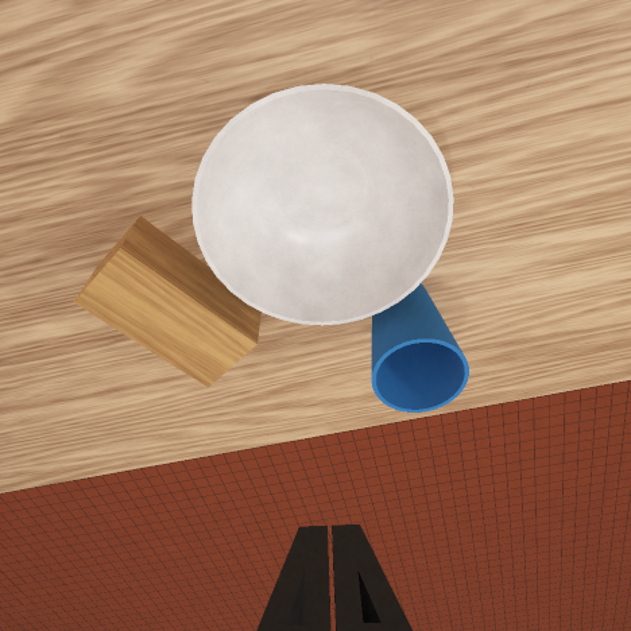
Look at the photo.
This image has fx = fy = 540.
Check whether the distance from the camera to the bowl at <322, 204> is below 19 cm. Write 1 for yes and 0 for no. 0
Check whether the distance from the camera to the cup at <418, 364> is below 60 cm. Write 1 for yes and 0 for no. 1
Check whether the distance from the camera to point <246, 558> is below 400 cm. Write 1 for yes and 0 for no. 1
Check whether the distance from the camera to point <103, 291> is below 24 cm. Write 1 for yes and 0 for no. 0
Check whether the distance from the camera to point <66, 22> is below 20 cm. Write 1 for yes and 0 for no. 0
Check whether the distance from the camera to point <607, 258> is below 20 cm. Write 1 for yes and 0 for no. 0
